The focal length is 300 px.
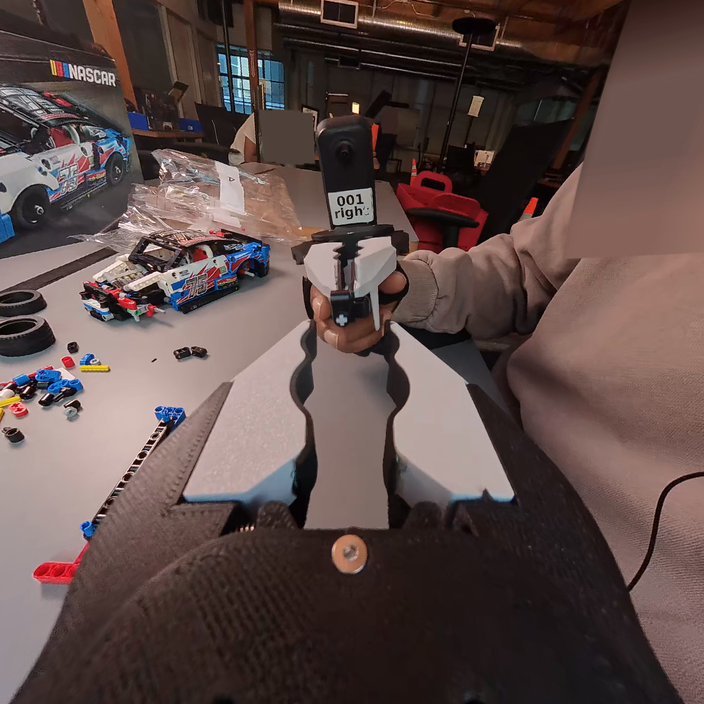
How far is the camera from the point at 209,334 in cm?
34.9

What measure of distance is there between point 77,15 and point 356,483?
16.859 ft

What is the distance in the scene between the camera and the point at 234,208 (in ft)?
1.726

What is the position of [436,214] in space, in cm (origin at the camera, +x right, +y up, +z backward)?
(26.9, 44.0, -94.3)

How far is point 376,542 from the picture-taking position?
5.2 cm

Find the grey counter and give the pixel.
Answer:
(236, 365)

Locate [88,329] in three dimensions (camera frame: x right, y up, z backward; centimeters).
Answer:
(-29.5, 2.6, -33.0)

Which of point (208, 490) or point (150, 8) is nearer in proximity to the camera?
point (208, 490)

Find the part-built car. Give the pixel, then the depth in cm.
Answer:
(179,272), 37.0 cm

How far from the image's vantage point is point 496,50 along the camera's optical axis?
470.7cm

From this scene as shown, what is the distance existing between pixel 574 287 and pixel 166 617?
31.2cm

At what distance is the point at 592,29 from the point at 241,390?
7248 mm

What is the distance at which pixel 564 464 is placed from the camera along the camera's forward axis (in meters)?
0.206

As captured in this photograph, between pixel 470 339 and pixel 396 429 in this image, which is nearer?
pixel 396 429

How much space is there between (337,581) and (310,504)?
0.174 meters

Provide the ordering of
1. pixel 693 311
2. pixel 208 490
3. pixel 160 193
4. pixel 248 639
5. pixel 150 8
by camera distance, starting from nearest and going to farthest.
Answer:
pixel 248 639 < pixel 208 490 < pixel 693 311 < pixel 160 193 < pixel 150 8

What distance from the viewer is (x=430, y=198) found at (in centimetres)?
125.0

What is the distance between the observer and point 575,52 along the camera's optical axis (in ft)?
14.786

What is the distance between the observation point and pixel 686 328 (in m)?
0.158
